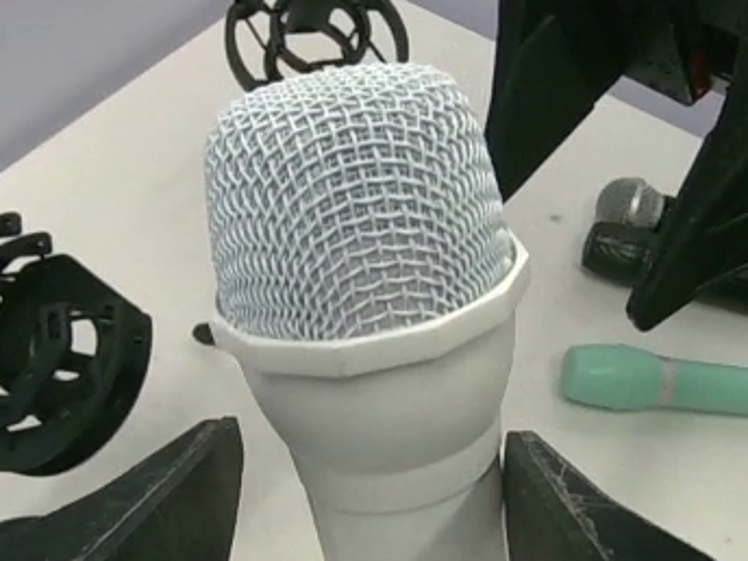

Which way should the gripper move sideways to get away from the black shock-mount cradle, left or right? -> right
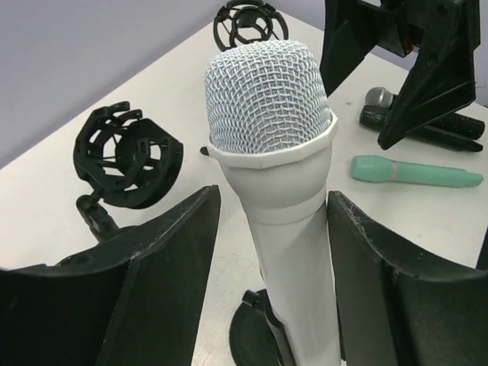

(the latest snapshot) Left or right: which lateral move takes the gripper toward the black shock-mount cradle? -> left
